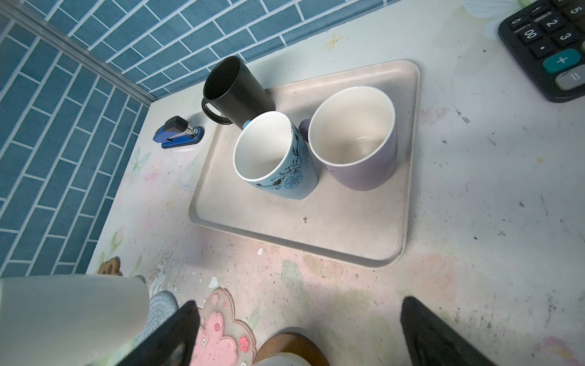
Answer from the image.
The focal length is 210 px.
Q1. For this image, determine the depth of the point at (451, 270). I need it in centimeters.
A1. 20.5 cm.

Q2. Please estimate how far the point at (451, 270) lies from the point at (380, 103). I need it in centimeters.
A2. 17.2 cm.

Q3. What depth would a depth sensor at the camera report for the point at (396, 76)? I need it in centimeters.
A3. 29.8 cm.

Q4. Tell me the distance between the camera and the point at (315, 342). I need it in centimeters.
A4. 24.1 cm.

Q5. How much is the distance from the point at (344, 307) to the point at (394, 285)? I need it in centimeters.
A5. 6.2 cm.

